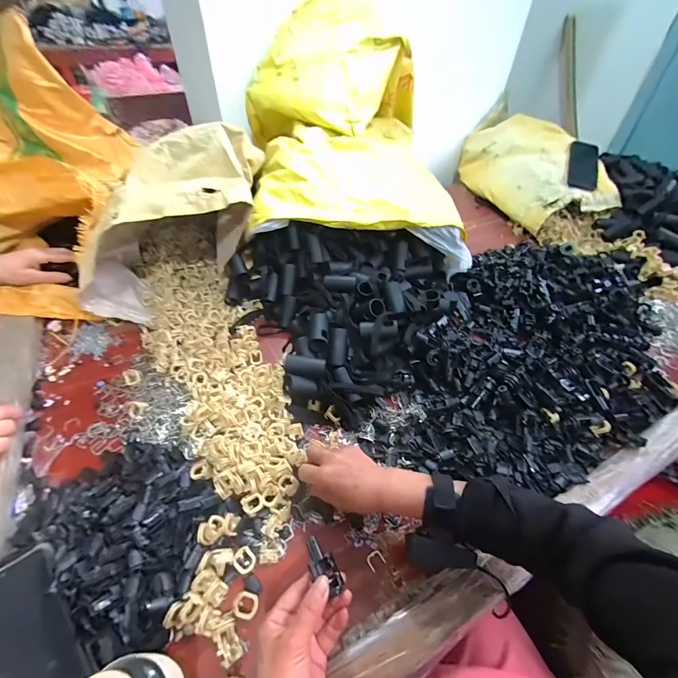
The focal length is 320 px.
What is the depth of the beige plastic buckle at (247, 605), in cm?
34.8
